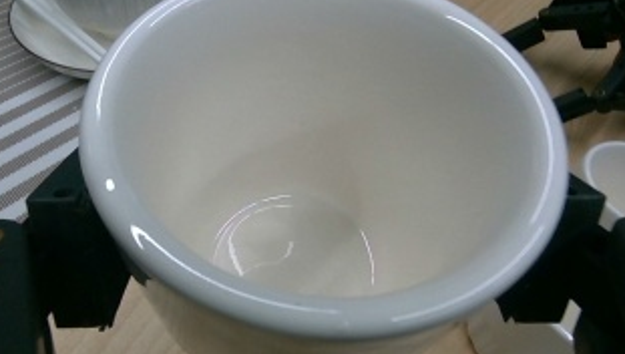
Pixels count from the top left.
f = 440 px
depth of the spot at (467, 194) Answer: 9.5 cm
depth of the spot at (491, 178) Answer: 8.9 cm
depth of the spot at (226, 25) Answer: 9.6 cm
